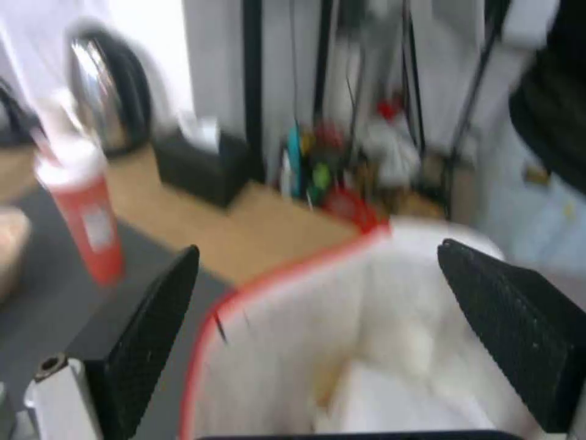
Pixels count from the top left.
The real-world distance between the red drink cup at (x=86, y=214) and point (x=5, y=76) is approximately 100.6 centimeters.
Taking the red drink cup at (x=86, y=214) as the reference, point (x=367, y=106) is farther away by 158.5 centimeters.
Checking point (x=567, y=241) against point (x=489, y=227), the farther from the camera turns out to be point (x=489, y=227).
Given point (x=297, y=227) and point (x=5, y=76), the farther one from the lens is point (x=5, y=76).
Straight-line distance, point (x=389, y=163) to point (x=93, y=274): 167.3 centimeters.
Measured from the camera, point (x=93, y=274) is 53.7 centimeters away.
Measured from the camera, point (x=389, y=163) is 186.0 centimeters away.
A straight line from point (x=367, y=106) to point (x=489, y=227) would be 146.0 centimeters long.
